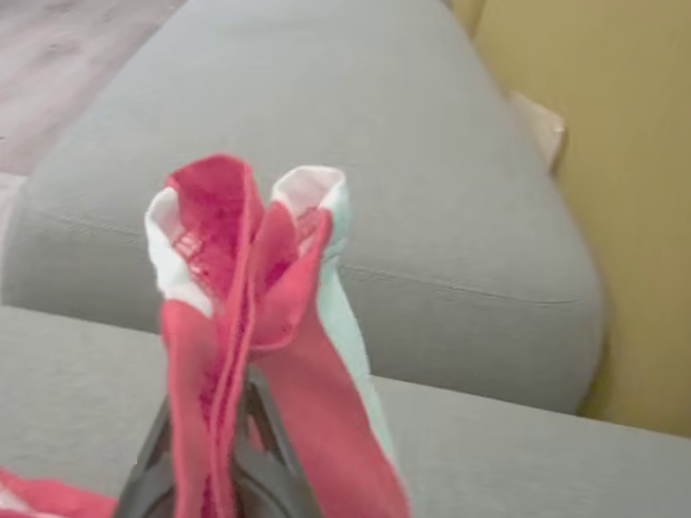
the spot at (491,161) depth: 68 cm
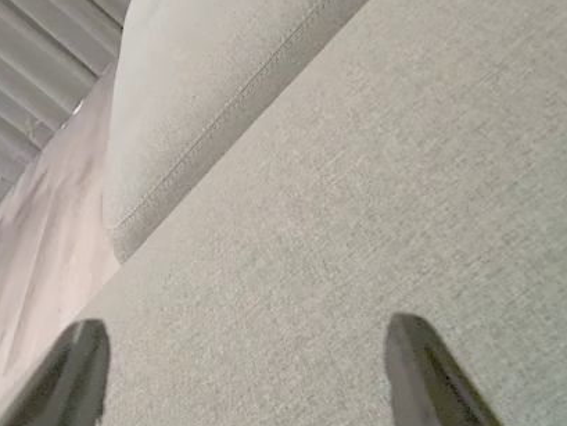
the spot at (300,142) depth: 35 cm
